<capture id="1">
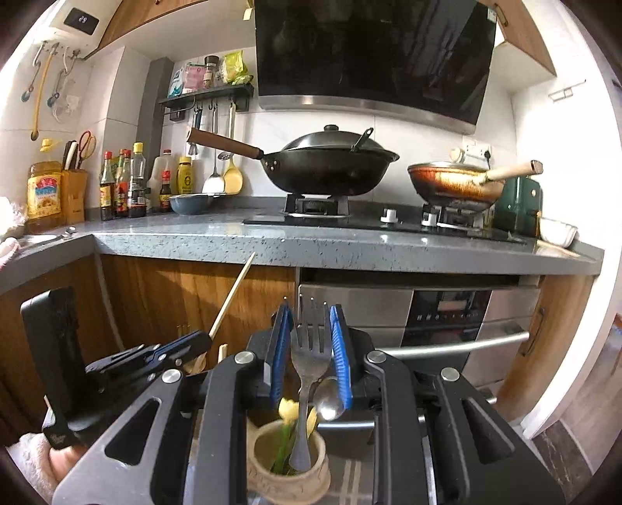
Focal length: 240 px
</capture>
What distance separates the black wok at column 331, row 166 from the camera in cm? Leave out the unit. 49.6
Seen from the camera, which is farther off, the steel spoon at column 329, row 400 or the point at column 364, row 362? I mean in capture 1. steel spoon at column 329, row 400
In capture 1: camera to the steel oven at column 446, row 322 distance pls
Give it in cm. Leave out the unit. 40.0
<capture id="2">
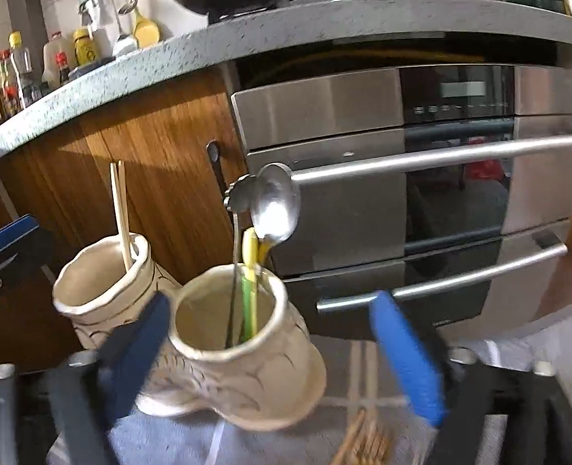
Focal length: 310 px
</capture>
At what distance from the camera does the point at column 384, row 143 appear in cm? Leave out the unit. 36.8
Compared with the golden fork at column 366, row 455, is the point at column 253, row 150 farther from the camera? yes
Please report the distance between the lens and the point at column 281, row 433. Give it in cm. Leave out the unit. 21.6
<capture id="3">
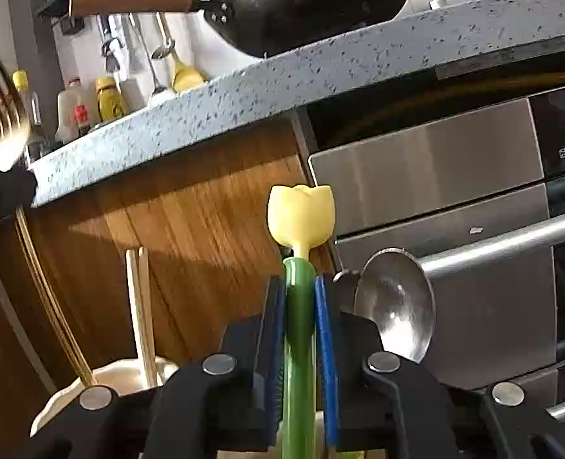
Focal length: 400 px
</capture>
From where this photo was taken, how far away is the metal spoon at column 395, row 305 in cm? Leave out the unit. 14.3
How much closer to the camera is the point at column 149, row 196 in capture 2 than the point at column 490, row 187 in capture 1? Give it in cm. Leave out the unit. 6.2
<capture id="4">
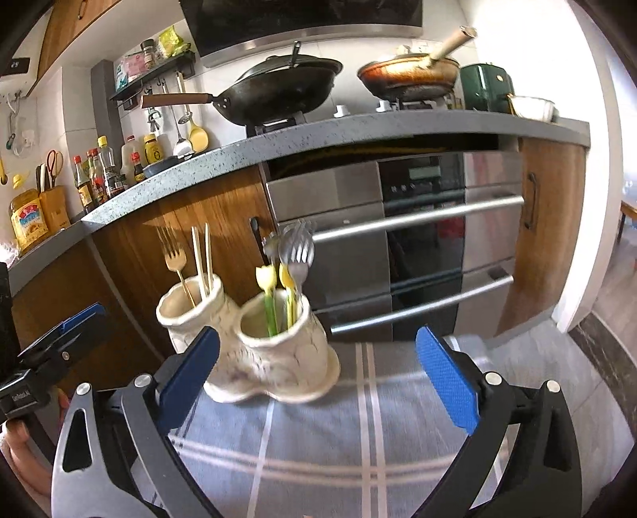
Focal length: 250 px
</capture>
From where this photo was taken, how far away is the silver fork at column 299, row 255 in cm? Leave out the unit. 25.1
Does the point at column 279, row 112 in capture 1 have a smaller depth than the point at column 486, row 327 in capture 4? no
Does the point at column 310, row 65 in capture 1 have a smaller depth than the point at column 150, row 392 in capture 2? no
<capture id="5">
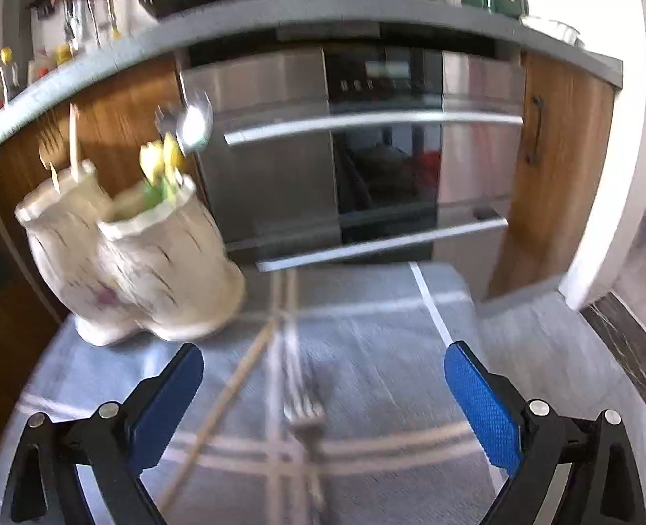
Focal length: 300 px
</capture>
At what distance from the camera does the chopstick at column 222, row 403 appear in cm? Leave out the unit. 18.7
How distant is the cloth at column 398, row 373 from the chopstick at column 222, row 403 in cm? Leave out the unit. 12.5
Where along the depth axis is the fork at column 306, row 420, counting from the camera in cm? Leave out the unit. 17.4
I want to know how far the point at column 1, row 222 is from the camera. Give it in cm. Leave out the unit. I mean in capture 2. 40.0
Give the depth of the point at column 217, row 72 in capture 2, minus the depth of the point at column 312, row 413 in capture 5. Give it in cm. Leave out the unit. 14.3
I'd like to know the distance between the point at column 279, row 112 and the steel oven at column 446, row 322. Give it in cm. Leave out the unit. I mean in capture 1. 90.2
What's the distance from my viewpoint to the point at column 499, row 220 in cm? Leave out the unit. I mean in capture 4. 45.9
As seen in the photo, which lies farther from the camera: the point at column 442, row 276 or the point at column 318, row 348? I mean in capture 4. point at column 442, row 276
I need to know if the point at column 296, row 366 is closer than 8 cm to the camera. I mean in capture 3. no
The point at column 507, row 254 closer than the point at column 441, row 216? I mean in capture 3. yes
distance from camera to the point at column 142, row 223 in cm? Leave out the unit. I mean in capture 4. 41.5
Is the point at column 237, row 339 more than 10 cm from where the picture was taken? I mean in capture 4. yes
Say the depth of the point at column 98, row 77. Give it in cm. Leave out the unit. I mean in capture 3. 90.3
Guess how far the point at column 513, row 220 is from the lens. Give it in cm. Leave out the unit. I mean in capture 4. 46.0
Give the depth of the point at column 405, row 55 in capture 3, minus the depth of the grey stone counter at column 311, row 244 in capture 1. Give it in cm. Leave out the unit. -8.3
